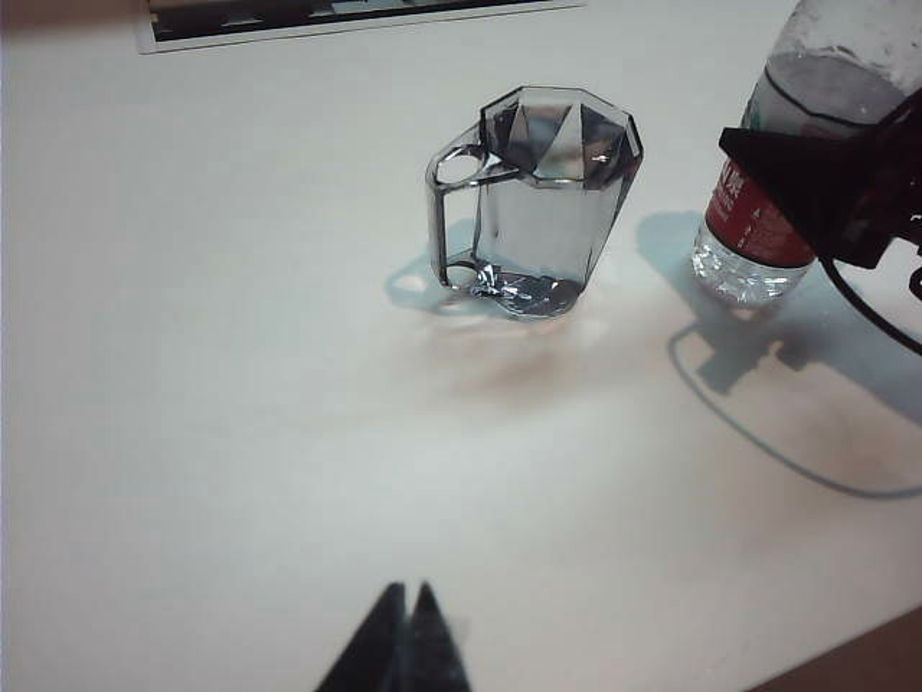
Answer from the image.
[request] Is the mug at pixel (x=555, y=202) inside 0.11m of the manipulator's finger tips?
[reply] no
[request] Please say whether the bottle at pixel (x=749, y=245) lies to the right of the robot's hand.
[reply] yes
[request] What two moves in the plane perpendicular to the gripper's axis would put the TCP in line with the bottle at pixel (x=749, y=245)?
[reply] right: 0.160m and down: 0.048m
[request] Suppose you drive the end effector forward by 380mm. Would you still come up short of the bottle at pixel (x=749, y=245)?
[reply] no
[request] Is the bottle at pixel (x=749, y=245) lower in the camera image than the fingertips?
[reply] no
